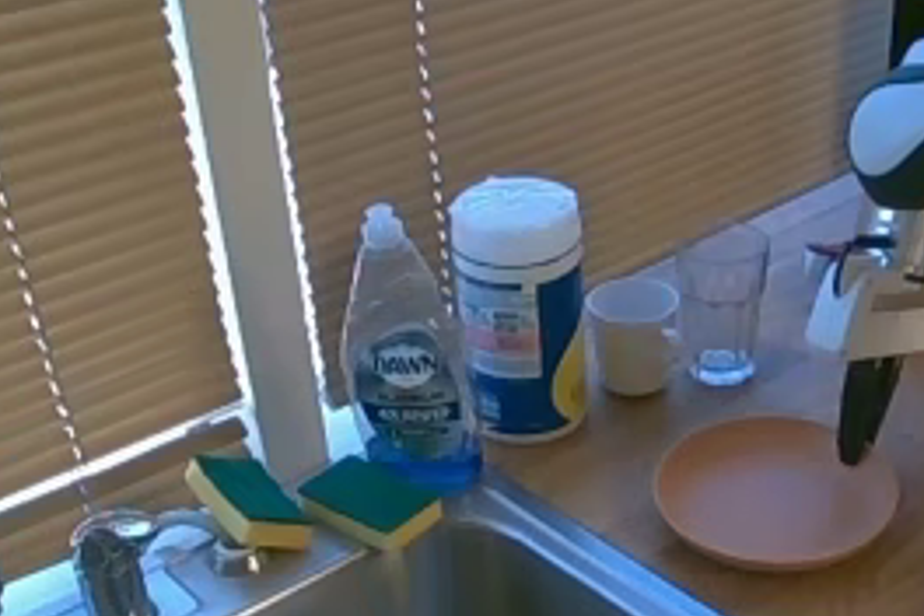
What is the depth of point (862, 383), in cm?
113.7
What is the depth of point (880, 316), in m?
1.097
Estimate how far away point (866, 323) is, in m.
1.082
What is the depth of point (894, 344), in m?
1.130
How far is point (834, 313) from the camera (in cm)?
106.4
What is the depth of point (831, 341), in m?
1.066
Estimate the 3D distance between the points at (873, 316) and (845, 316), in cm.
3.8
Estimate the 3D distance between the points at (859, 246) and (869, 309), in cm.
5.1
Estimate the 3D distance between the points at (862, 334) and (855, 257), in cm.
6.1
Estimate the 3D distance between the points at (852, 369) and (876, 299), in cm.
7.6
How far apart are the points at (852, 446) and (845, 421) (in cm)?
2.1
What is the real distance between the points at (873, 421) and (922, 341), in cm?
7.9
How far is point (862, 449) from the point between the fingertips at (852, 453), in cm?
1.5
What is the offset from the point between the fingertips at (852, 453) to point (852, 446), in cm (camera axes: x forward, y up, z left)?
-1.6, 0.7, 0.2
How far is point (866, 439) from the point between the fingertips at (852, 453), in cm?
2.1
